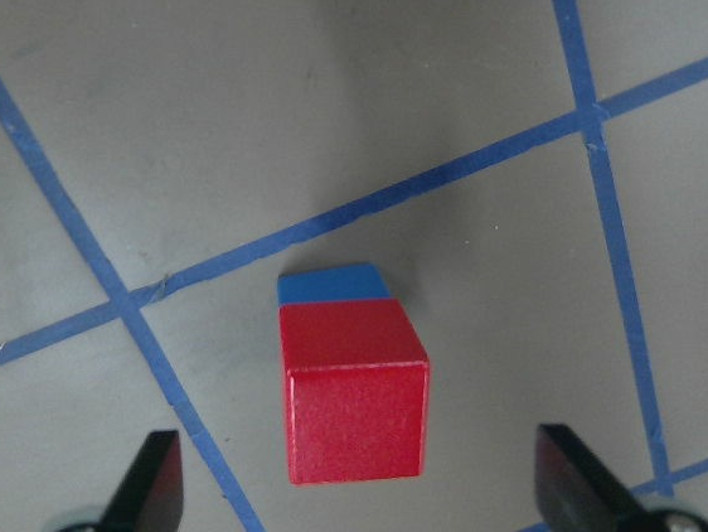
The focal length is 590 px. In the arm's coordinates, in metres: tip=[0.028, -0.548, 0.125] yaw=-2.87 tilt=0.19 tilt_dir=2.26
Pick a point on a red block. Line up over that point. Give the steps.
Red block: at (354, 356)
Going straight down, the gripper lands at: (336, 365)
Offset right in the image ≈ 0.006 m
Offset up in the image ≈ 0.003 m
Image right, in the arm's axes = (cos(yaw), sin(yaw)) = (cos(-2.87), sin(-2.87)) = (-0.963, -0.268)
Image up, in the arm's axes = (-sin(yaw), cos(yaw)) = (0.268, -0.963)
Move = offset right * image right + offset up * image up = 0.006 * (-0.963, -0.268) + 0.003 * (0.268, -0.963) = (-0.005, -0.004) m
Target = tip + move = (0.028, -0.548) + (-0.005, -0.004) = (0.023, -0.552) m
Length of the move = sqrt((-0.005)^2 + (-0.004)^2) = 0.006 m
Lined up to begin with (within 0.02 m)? 0.006 < 0.02, so yes
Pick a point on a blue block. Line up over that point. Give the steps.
Blue block: at (352, 283)
Going straight down, the gripper lands at: (336, 365)
Offset right in the image ≈ 0.016 m
Offset up in the image ≈ 0.001 m
Image right, in the arm's axes = (cos(yaw), sin(yaw)) = (cos(-2.87), sin(-2.87)) = (-0.963, -0.268)
Image up, in the arm's axes = (-sin(yaw), cos(yaw)) = (0.268, -0.963)
Move = offset right * image right + offset up * image up = 0.016 * (-0.963, -0.268) + 0.001 * (0.268, -0.963) = (-0.015, -0.005) m
Target = tip + move = (0.028, -0.548) + (-0.015, -0.005) = (0.013, -0.553) m
Length of the move = sqrt((-0.015)^2 + (-0.005)^2) = 0.016 m
Lined up to begin with (within 0.02 m)? 0.016 < 0.02, so yes
